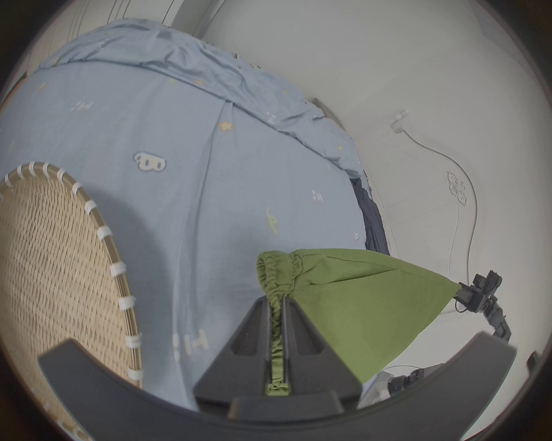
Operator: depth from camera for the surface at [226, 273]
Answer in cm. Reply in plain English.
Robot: From the viewpoint of this photo, the surface at [226, 273] is 19.4cm away.
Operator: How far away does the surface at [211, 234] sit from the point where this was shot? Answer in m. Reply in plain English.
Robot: The surface at [211, 234] has a depth from the camera of 0.200m.
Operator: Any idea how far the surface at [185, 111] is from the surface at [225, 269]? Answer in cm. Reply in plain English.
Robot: The surface at [185, 111] and the surface at [225, 269] sit about 32.0cm from each other.
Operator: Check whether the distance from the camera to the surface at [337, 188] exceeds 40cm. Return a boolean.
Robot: true
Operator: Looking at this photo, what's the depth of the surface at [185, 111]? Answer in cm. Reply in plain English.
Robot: In this image, the depth of the surface at [185, 111] is roughly 23.7cm.
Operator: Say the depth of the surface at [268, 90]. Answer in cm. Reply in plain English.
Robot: From the lens, the surface at [268, 90] is about 38.5cm away.
